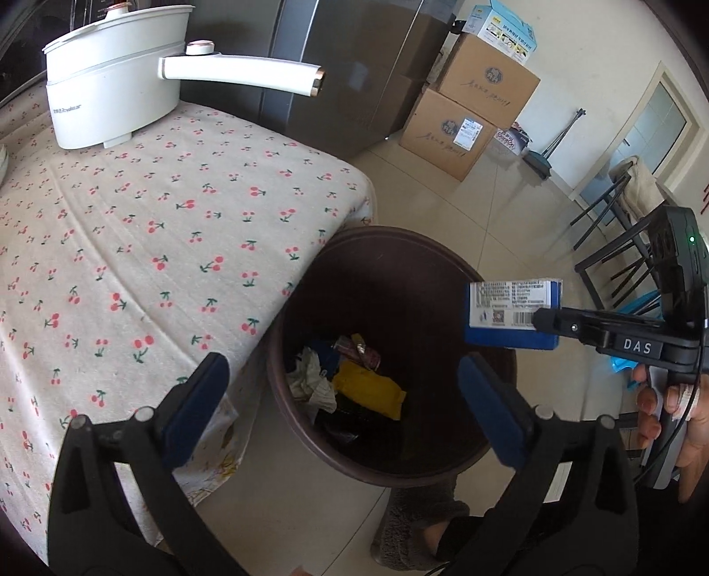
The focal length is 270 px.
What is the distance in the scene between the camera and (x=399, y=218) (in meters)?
0.771

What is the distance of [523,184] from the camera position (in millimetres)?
1418

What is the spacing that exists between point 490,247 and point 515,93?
63.1 cm

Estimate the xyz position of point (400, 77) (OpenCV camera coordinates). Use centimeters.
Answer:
(18.4, -64.0, 67.9)

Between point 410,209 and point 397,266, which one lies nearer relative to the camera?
point 397,266

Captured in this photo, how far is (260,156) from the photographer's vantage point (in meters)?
0.270

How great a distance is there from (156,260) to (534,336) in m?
0.294

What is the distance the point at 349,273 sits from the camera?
12.75 inches

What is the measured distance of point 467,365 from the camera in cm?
9.5

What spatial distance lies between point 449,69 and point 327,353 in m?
1.043

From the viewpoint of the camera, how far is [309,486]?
14.07 inches

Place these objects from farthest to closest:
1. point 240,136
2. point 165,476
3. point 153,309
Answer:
point 240,136 → point 153,309 → point 165,476

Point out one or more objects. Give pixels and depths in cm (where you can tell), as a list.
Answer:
- yellow wrapper [370,392]: 40.1 cm
- dark chair [629,248]
- carton [510,317]: 19.2 cm
- dark brown round trash bin [436,421]: 31.1 cm
- cherry-print cloth [133,244]: 16.7 cm
- white electric pot [115,89]

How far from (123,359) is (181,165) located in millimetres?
205

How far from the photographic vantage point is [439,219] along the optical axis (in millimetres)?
836

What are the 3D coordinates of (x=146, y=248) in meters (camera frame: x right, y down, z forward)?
(-0.151, -0.023, 0.168)

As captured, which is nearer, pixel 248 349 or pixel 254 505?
pixel 248 349

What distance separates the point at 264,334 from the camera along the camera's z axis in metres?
0.189
